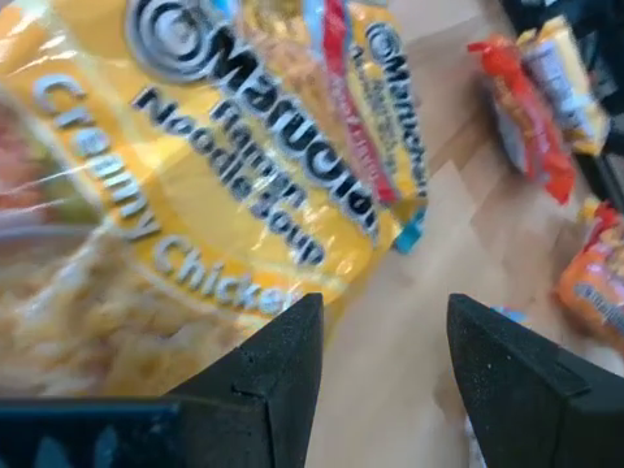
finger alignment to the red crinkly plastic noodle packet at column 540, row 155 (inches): 5.5 to the right; 0.2 up
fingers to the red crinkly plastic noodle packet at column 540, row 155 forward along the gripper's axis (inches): 9.3
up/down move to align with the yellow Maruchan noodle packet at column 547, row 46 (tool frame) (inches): 3.4 up
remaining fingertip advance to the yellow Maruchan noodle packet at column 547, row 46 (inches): 11.3
